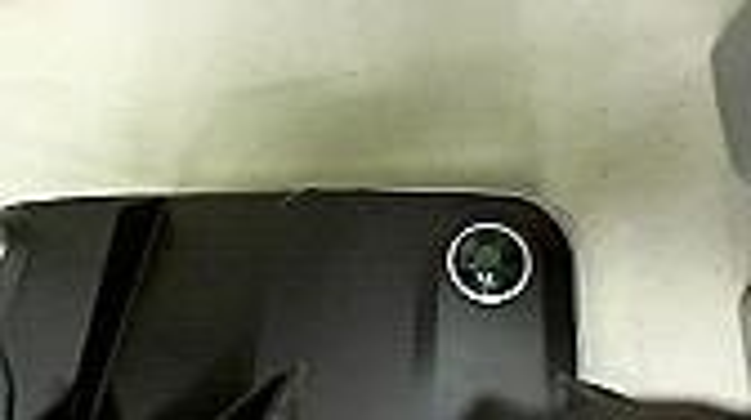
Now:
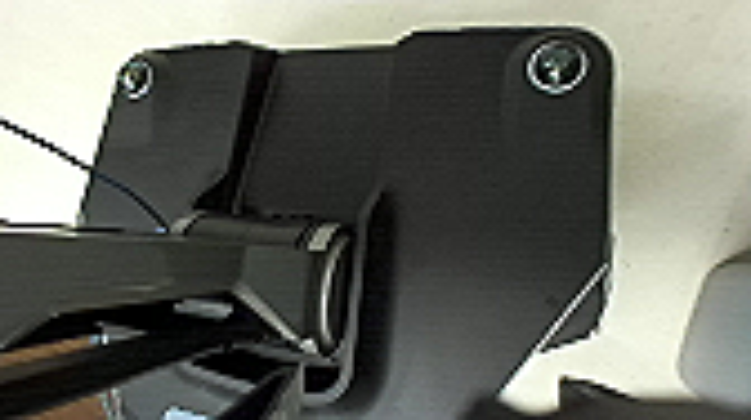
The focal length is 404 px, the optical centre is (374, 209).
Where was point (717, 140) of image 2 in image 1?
[744, 277]
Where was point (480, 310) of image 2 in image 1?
out of view
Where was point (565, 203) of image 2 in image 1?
out of view
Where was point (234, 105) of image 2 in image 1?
[93, 282]
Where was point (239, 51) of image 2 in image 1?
[106, 207]
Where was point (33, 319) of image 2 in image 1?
out of view
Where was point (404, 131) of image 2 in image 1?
[284, 348]
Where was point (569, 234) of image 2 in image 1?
out of view
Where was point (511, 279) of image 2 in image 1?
out of view
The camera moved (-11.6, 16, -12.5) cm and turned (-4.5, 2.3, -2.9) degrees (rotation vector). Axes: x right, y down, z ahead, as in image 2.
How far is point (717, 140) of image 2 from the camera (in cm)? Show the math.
Same point in image 1: (744, 277)
Lens distortion: small
With the camera's turn undone = (744, 277) rotated by (4.5, -2.3, 2.9) degrees = (708, 260)
Shift in y = 260 - 140 = 120 px
Pixels from centre = 260 - 209 = 51 px
Depth = (focal length * move down - pixels from centre * move ahead) / shift = (404 * 16 - 51 * (-12.5)) / 120 = (6464 - (-637.5)) / 120 = 7101.5 / 120 = 59.2 cm
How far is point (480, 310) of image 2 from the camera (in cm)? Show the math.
Same point in image 1: out of view, so can't triangulate
Estimated depth ~ 38.3 cm
